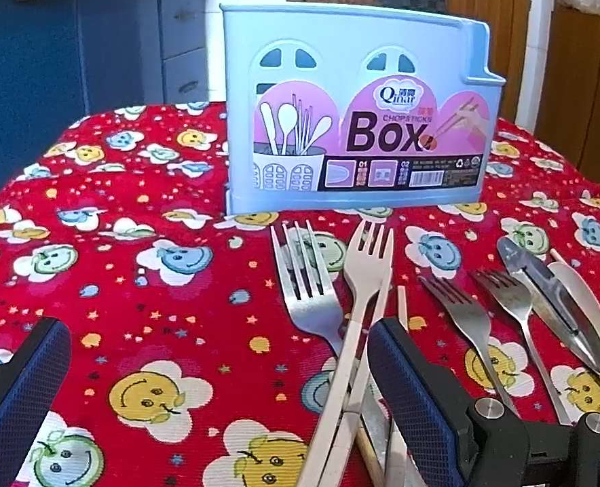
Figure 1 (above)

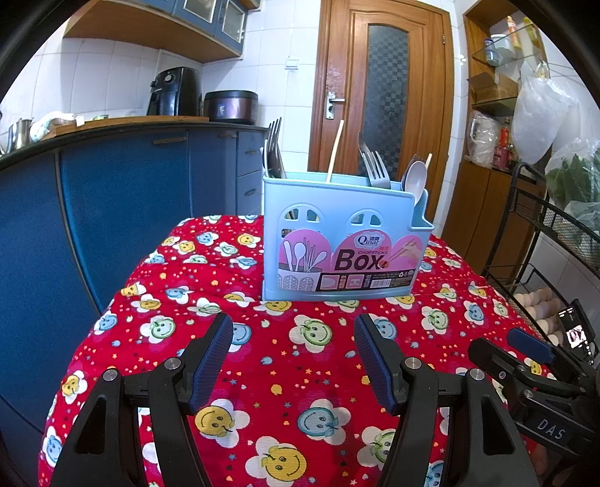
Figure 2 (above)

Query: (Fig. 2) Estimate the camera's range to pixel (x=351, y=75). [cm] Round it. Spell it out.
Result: One hundred three centimetres.
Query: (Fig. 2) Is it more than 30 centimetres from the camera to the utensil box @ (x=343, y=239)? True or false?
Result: False.
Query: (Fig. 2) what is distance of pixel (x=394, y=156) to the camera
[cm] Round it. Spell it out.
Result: One hundred twenty-three centimetres.
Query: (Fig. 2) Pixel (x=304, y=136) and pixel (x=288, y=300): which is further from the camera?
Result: Pixel (x=304, y=136).
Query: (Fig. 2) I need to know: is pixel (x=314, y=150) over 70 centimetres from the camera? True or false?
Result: True.
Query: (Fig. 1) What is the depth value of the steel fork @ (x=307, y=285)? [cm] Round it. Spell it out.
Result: Twenty-one centimetres.
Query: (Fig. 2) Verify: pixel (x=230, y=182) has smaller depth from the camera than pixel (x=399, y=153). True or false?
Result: True.
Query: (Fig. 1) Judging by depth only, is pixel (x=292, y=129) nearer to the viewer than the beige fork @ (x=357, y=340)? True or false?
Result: False.
